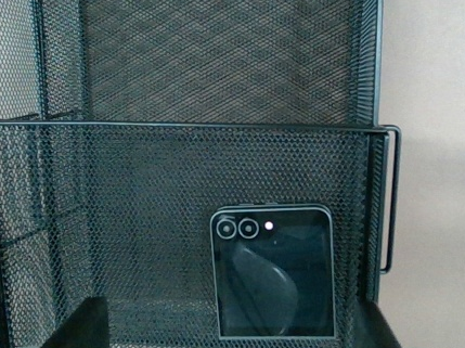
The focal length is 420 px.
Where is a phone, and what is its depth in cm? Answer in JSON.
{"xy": [271, 248], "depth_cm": 24.5}
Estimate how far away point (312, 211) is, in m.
0.242
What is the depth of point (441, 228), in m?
0.381
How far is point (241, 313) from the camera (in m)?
0.253
